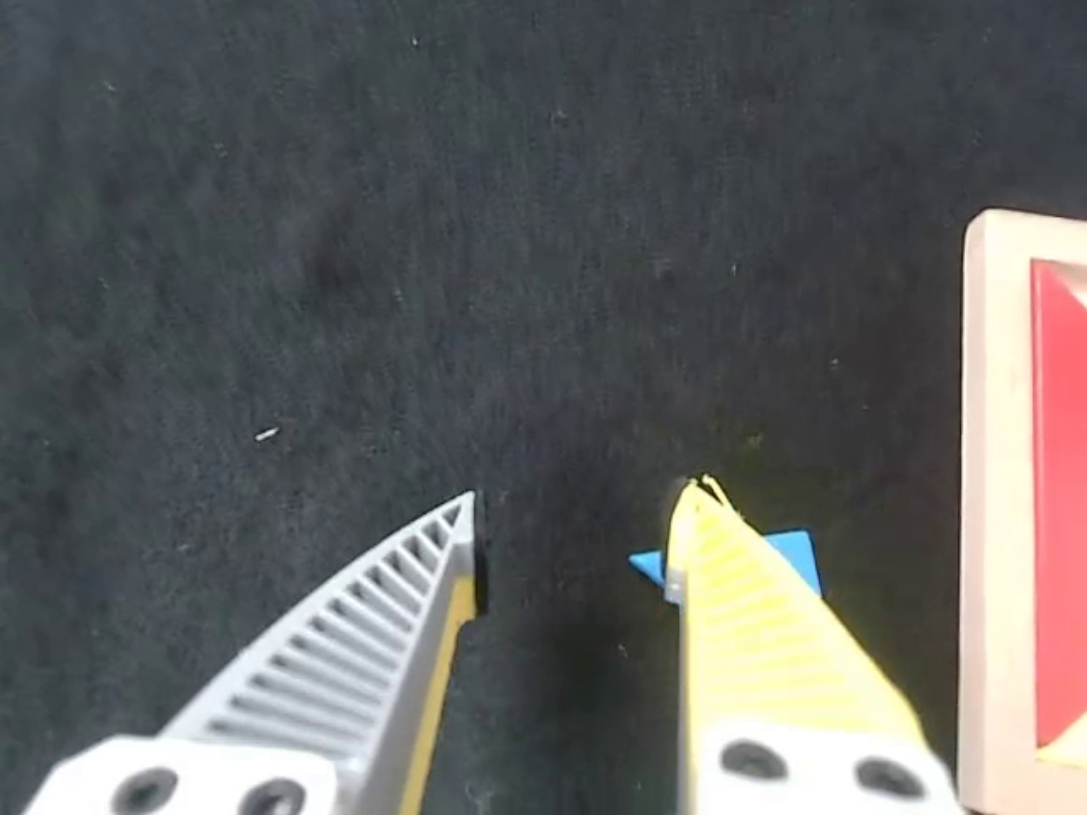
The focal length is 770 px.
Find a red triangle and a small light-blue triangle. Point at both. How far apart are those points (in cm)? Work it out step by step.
Red triangle: pixel (1058, 314), depth: about 15.8 cm
Small light-blue triangle: pixel (651, 564), depth: about 15.2 cm
Offset in the image plane: about 9.8 cm
Depth offset = 15.8 - 15.2 = 0.6 cm
Straight-line distance = sqrt(offset in the image plane^2 + depth offset^2) = sqrt(9.8^2 + 0.6^2) = 9.8 cm
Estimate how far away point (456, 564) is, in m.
0.11
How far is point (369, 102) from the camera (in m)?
0.18
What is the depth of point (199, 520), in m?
0.15
